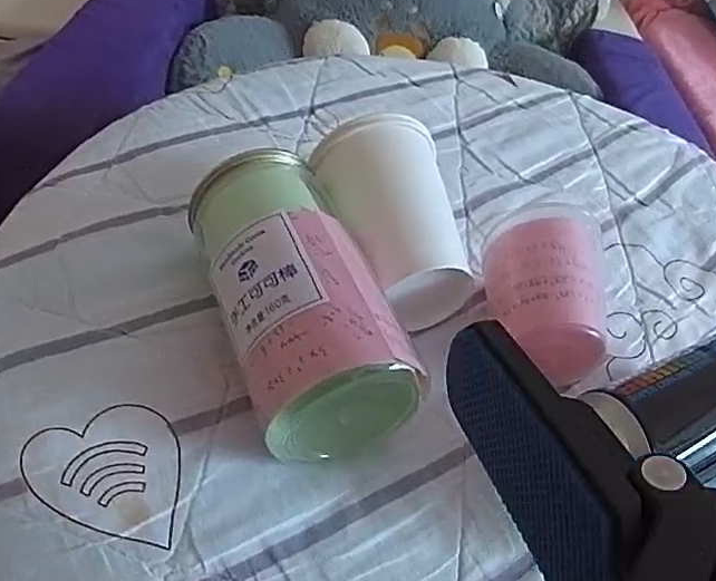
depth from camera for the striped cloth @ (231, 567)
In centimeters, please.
around 24.1 cm
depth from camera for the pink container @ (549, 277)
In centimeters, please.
around 31.0 cm
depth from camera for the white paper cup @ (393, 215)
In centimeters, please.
around 31.9 cm
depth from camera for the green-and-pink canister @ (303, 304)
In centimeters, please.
around 25.7 cm
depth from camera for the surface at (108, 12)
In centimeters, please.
around 80.6 cm
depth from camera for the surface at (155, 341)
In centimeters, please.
around 30.3 cm
